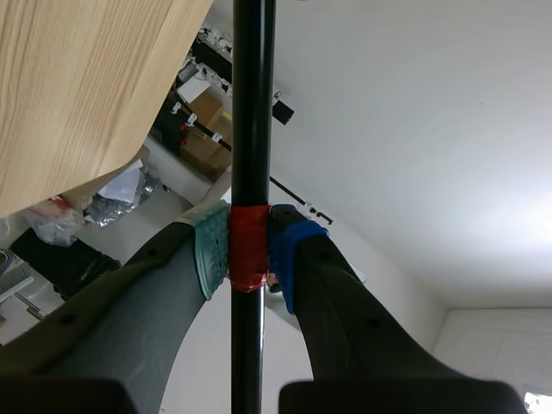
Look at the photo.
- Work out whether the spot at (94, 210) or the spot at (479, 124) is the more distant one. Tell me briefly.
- The spot at (94, 210) is further.
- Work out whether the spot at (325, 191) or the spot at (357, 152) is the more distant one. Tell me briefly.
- The spot at (325, 191) is further.
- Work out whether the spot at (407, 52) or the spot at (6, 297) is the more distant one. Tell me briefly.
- The spot at (6, 297) is further.
